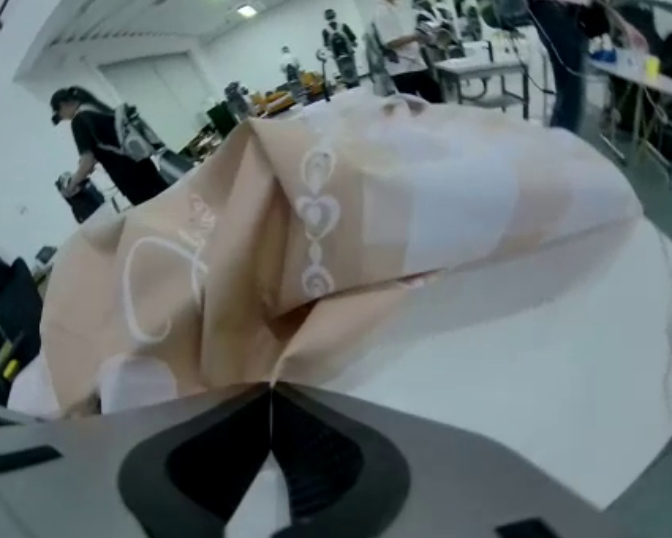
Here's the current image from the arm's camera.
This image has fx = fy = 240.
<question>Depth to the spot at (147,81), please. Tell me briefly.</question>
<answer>Roughly 2.57 m.</answer>
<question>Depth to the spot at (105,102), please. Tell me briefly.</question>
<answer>Roughly 1.69 m.</answer>
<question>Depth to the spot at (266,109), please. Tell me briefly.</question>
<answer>Roughly 5.25 m.</answer>
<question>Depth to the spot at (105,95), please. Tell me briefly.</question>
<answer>Roughly 1.68 m.</answer>
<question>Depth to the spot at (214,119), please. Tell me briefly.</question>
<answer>Roughly 4.18 m.</answer>
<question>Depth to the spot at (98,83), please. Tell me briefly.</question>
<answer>Roughly 1.56 m.</answer>
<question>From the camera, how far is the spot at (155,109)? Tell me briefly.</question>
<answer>Roughly 2.74 m from the viewpoint.</answer>
